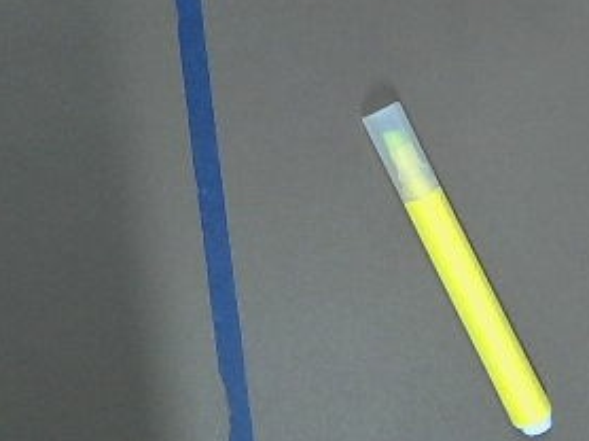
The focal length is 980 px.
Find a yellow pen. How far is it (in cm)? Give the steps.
Location: (462, 272)
Edges: (378, 106), (541, 433)
Span in pixels = sqrt((541 - 378)^2 + (433 - 106)^2) = 365 px
Real span: about 13.6 cm
Distance = focal length * real span / span in pixels = 980 * 13.6 / 365 = 36.5 cm
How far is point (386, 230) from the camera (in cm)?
37.4
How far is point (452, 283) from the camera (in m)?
0.37
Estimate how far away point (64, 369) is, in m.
0.38
